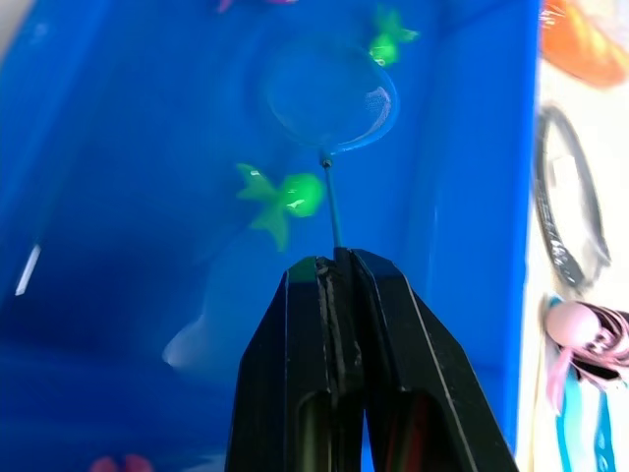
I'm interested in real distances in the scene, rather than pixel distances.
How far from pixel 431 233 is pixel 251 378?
0.556 feet

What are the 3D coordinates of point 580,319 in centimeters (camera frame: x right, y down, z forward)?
(22.9, 7.4, 32.5)

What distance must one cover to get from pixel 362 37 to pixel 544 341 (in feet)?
0.99

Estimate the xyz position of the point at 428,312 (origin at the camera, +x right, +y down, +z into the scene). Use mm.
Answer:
(21, 14, 69)

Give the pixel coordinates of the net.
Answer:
[329,98]

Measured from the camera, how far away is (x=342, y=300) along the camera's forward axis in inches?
2.85

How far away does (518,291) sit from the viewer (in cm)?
17.3

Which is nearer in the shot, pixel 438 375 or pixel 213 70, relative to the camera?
pixel 438 375

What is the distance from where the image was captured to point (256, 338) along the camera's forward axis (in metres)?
0.07

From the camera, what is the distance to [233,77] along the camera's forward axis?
16.1 centimetres

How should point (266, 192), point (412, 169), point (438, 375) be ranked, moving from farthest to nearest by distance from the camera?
point (412, 169), point (266, 192), point (438, 375)

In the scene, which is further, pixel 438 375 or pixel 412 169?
pixel 412 169

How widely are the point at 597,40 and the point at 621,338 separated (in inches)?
12.94

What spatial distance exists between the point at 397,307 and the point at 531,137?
17.1cm

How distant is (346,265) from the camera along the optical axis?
0.09 meters

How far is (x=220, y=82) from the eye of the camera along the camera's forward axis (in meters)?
0.16

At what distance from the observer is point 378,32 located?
0.21 meters

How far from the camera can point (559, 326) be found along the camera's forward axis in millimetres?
332
